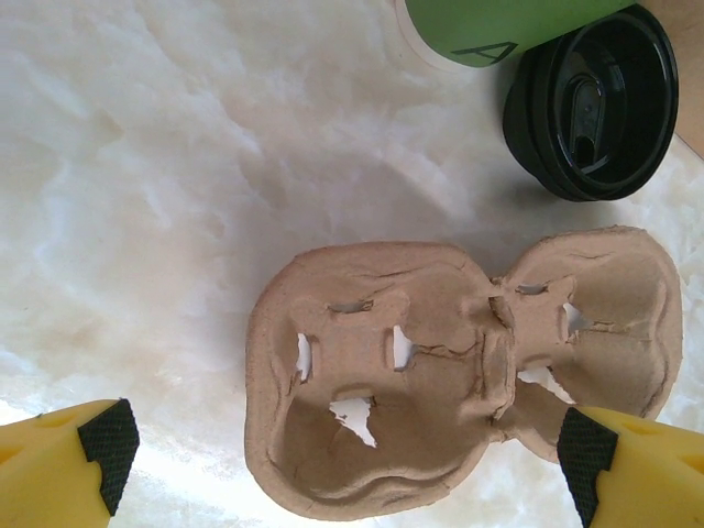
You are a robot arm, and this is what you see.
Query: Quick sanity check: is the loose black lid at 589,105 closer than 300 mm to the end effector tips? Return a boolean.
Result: true
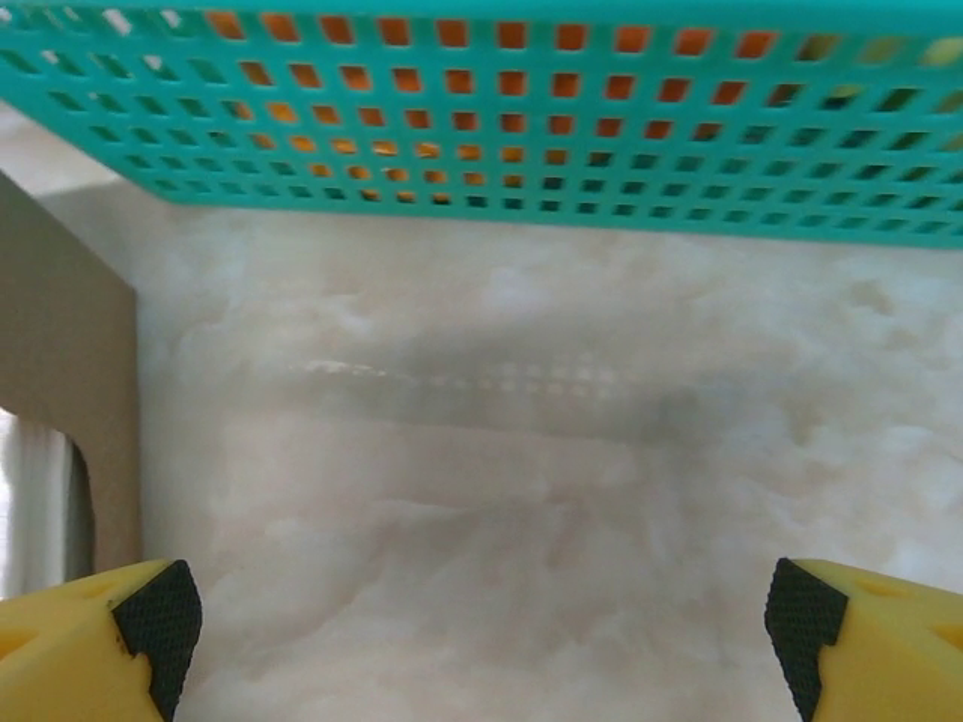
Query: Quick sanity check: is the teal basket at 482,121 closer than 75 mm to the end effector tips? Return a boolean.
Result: false
